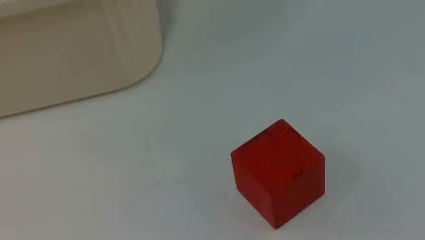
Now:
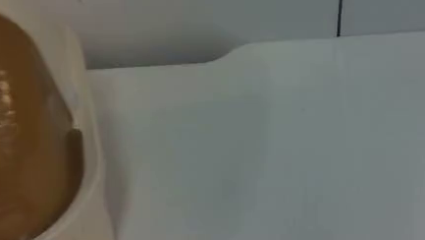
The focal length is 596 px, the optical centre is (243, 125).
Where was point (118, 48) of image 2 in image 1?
out of view
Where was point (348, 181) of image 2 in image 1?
[387, 4]
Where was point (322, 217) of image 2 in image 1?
[359, 31]
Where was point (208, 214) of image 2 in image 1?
[249, 28]
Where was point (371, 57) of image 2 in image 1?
out of view
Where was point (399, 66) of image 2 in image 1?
out of view
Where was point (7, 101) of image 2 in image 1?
out of view
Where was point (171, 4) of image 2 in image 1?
out of view
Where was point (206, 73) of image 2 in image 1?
out of view
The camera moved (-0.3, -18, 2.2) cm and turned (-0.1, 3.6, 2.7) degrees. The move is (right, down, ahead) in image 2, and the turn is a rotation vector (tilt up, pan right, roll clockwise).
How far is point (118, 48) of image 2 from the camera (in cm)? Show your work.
Same point in image 1: out of view, so can't triangulate
Depth ≈ 71.4 cm
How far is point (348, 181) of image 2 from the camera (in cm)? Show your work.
Same point in image 1: (387, 4)
Lens distortion: small
Without the rotation = (387, 4) rotated by (0.1, -3.6, -2.7) degrees = (342, -1)
Disparity in y = -1 − 181 = -182 px
Pixels from centre = -1 − 125 = -126 px
Depth = (focal length × move down − pixels from centre × move ahead) / disparity = (596 × (-18) − (-126) × 2.2) / (-182) = (-10728 − (-277.2)) / (-182) = -10450.8 / (-182) = 57.4 cm
